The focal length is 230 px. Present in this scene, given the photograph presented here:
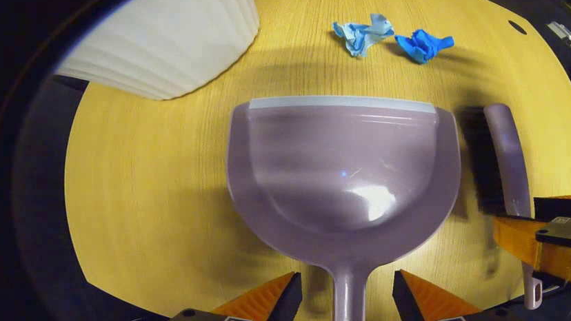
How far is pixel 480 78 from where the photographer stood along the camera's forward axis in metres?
0.187

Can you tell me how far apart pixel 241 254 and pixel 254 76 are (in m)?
0.214

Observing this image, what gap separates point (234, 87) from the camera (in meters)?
0.231

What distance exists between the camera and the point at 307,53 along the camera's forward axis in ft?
0.729

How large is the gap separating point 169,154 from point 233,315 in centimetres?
21.2

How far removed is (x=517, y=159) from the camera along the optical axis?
4.66 inches

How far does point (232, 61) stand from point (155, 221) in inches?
8.91

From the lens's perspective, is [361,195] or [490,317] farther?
[361,195]

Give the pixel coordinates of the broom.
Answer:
(505, 153)

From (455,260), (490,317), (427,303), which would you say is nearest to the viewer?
(490,317)

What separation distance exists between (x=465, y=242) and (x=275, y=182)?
0.223 metres

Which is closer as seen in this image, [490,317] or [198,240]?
[490,317]

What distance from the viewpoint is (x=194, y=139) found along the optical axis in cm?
23.3

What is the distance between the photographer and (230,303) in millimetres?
93

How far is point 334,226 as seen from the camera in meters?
0.176

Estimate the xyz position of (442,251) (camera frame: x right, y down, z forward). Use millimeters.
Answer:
(168, 110, 175)

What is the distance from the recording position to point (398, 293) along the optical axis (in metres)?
0.102

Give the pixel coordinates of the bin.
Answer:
(166,44)

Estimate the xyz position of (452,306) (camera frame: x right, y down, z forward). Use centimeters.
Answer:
(7.6, 7.8, 6.0)
